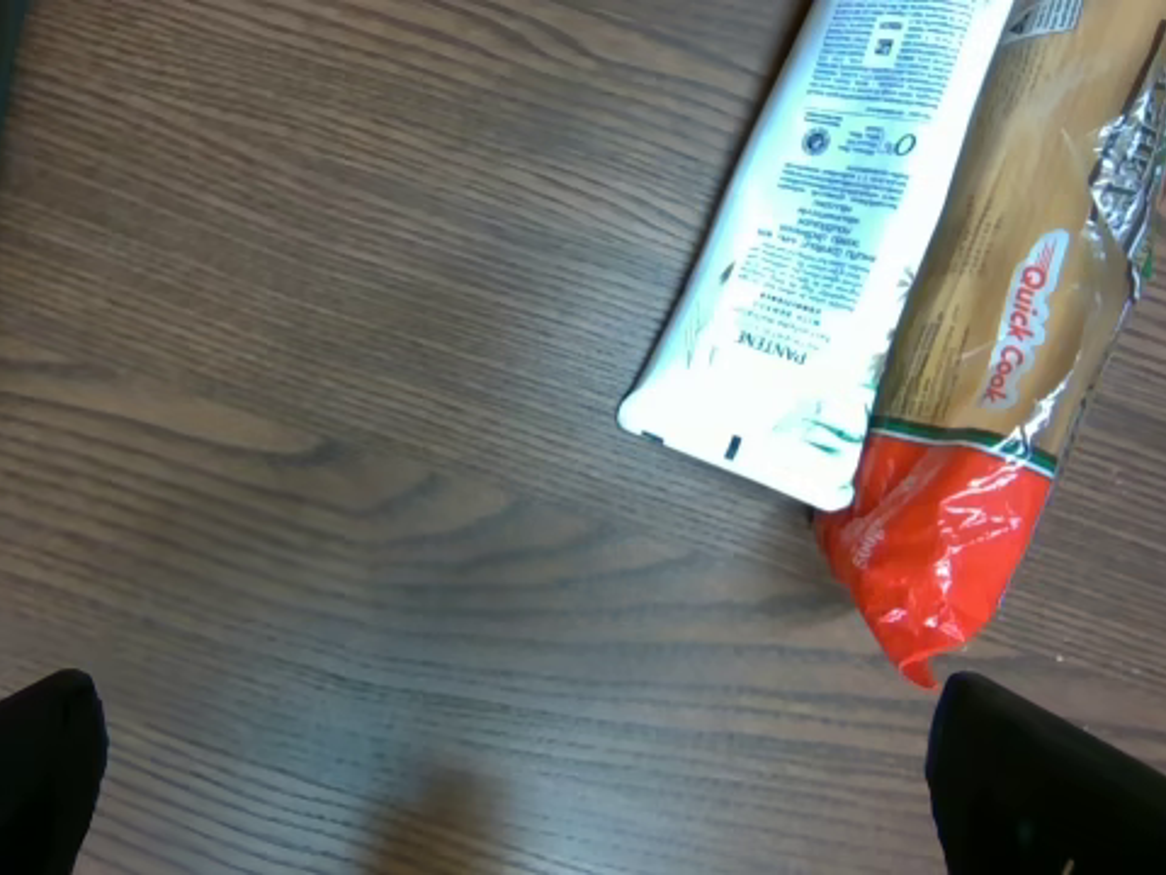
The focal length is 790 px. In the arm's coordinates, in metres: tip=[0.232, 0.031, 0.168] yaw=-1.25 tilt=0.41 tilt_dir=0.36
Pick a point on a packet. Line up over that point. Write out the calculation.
Packet: at (1038, 268)
Where the gripper would land: (510, 514)
Error right in the picture: about 0.142 m
Error up in the picture: about 0.075 m
Picture right, in the arm's axes = (cos(yaw), sin(yaw)) = (cos(-1.25), sin(-1.25)) = (0.315, -0.949)
Picture up, in the arm's axes = (-sin(yaw), cos(yaw)) = (0.949, 0.315)
Move = error right * picture right + error up * picture up = 0.142 * (0.315, -0.949) + 0.075 * (0.949, 0.315) = (0.116, -0.111) m
New position = tip + move = (0.232, 0.031) + (0.116, -0.111) = (0.348, -0.080) m
Distance to move = sqrt(0.116^2 + (-0.111)^2) = 0.161 m
Already lined up (within 0.02 m)? 0.161 >= 0.02, so no
